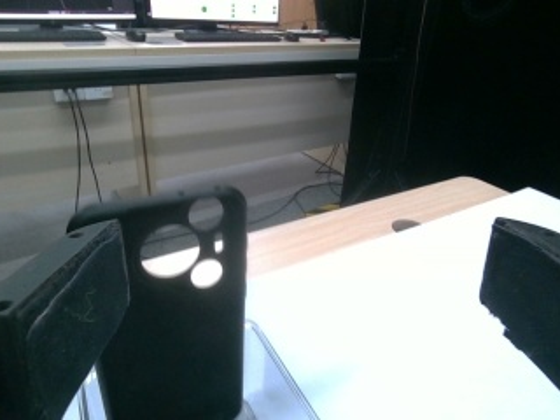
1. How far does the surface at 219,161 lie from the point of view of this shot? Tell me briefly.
1.638 metres from the camera.
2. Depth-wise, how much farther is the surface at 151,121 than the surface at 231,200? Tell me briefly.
The surface at 151,121 is farther by 1.221 metres.
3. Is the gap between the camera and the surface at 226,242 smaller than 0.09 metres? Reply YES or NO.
NO
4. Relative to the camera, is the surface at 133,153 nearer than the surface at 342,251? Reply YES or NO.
NO
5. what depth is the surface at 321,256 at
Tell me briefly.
It's roughly 0.456 metres from the lens.
